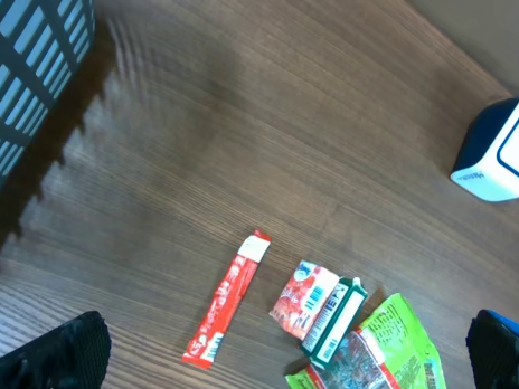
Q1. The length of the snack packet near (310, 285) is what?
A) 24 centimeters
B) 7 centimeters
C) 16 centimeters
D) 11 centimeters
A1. B)

